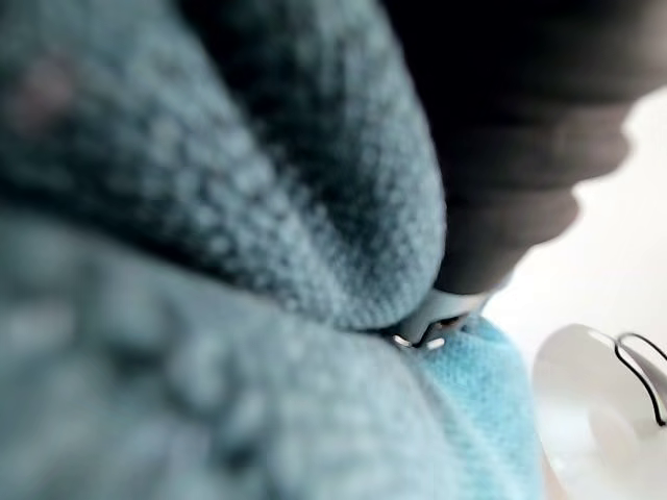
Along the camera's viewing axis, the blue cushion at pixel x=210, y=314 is 0.049 metres out.
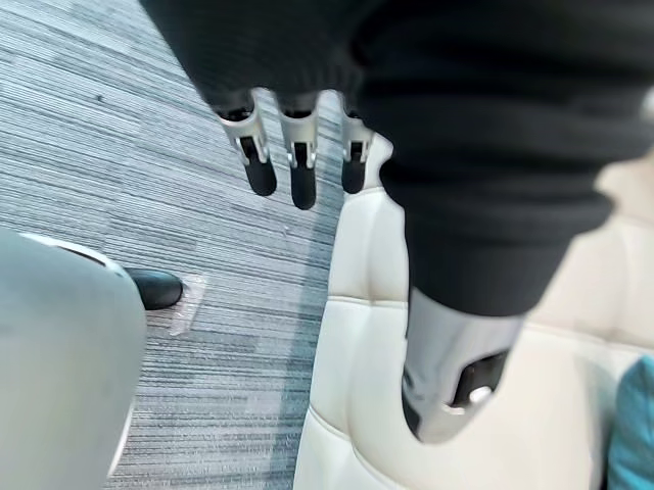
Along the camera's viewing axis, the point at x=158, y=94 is 0.575 metres out.
